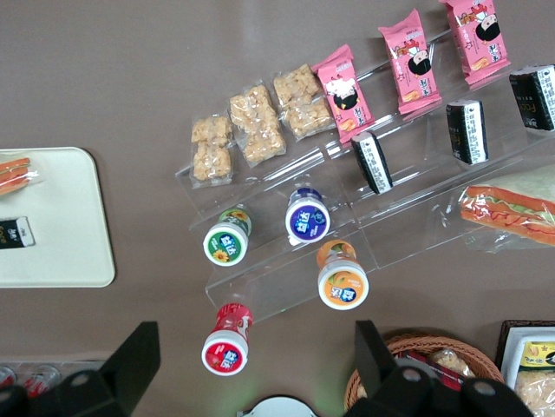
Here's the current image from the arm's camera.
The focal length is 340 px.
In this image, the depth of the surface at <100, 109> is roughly 55.7 cm.
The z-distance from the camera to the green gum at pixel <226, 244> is 42.6 cm.
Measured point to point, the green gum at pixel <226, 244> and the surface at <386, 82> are 34.7 cm apart.
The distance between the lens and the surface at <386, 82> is 51.7 cm.
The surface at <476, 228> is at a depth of 41.0 cm.
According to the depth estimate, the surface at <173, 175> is 58.0 cm from the camera.
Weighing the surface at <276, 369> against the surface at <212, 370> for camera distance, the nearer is the surface at <212, 370>.
